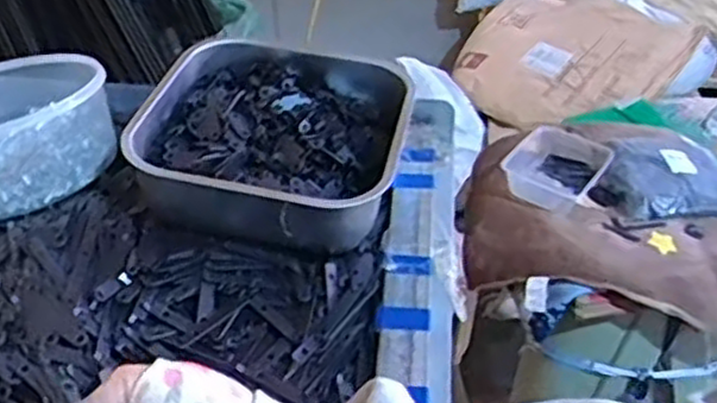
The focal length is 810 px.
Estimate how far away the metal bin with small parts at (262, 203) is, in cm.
58.3
